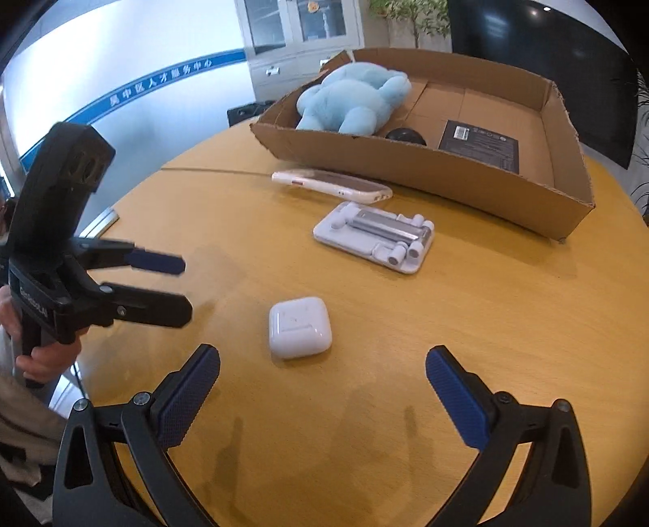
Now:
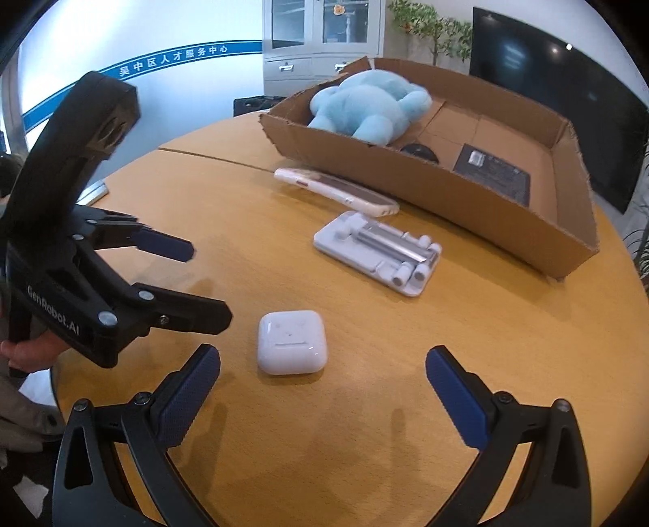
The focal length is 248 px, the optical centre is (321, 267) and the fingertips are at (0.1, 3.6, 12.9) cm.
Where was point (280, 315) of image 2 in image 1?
[286, 304]
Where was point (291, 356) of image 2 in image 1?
[298, 339]
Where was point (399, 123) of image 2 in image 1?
[381, 111]
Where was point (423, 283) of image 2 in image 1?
[419, 259]
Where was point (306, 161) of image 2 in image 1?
[300, 161]
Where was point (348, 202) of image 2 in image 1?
[341, 194]
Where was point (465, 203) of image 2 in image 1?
[453, 178]
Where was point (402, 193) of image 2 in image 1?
[393, 177]
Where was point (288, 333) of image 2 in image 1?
[293, 319]
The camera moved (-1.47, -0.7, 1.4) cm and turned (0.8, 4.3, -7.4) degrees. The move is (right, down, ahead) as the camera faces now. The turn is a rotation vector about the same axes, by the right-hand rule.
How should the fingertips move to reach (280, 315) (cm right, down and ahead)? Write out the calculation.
Match in image 1: (286, 304)
Lens distortion: small
Without the rotation = (286, 304) rotated by (-0.8, -4.3, 7.4) degrees = (262, 302)
Parallax in x = 262 - 280 = -18 px
Pixels from centre = 262 - 321 = -59 px
Depth = (focal length * move right - pixels from centre * move ahead) / parallax = (248 * (-1.47) - (-59) * 1.4) / (-18) = (-364.56 - (-82.6)) / (-18) = -281.96 / (-18) = 15.7 cm
Right of the camera = (x - centre x) * depth / focal length = (280 - 321) * 15.7 / 248 = -2.6 cm
Down from the camera = (y - centre y) * depth / focal length = (315 - 267) * 15.7 / 248 = 3.0 cm
From the fingertips = (right, down, depth) - fingertips = (-2.6, 3.0, 15.7) - (0.1, 3.6, 12.9) = (-2.7, -0.6, 2.8) cm
Would the fingertips close on that exact spot? no
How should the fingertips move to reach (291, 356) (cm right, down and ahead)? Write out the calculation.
Match in image 1: (298, 339)
Lens distortion: small
Without the rotation = (298, 339) rotated by (-0.8, -4.3, 7.4) degrees = (269, 339)
Parallax in x = 269 - 291 = -22 px
Pixels from centre = 269 - 321 = -52 px
Depth = (focal length * move right - pixels from centre * move ahead) / parallax = (248 * (-1.47) - (-52) * 1.4) / (-22) = (-364.56 - (-72.8)) / (-22) = -291.76 / (-22) = 13.3 cm
Right of the camera ≈ -1.7 cm
Down from the camera ≈ 5.0 cm
From the fingertips = (right, down, depth) - fingertips = (-1.7, 5.0, 13.3) - (0.1, 3.6, 12.9) = (-1.8, 1.4, 0.4) cm
Would the fingertips close on that exact spot? maybe
